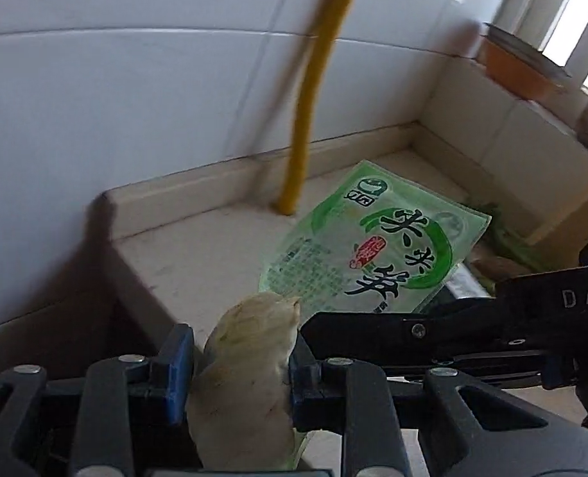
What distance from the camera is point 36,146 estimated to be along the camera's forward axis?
269 mm

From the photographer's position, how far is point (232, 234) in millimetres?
427

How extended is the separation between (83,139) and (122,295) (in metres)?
0.14

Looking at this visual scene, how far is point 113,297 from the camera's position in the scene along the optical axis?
434 millimetres

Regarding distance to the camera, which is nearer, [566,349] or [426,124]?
[566,349]

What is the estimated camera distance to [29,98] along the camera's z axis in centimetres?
24.2

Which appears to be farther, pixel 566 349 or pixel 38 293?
pixel 38 293

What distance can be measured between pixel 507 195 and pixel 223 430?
2.321 feet

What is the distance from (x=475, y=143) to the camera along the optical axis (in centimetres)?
72.4

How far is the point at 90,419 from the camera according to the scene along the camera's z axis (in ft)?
0.24

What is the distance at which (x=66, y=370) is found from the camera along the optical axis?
1.497 ft

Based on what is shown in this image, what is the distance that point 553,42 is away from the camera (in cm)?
74.1

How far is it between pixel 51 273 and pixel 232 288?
14.8 centimetres

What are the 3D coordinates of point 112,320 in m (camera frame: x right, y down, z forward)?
(-0.177, 0.083, 0.446)

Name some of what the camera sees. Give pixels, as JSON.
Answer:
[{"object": "pale cabbage stump", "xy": [244, 396]}]

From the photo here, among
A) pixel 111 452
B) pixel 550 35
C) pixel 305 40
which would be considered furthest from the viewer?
pixel 550 35

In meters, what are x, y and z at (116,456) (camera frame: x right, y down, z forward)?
(-0.026, 0.034, 0.064)

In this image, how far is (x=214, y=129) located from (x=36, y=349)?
26.3cm
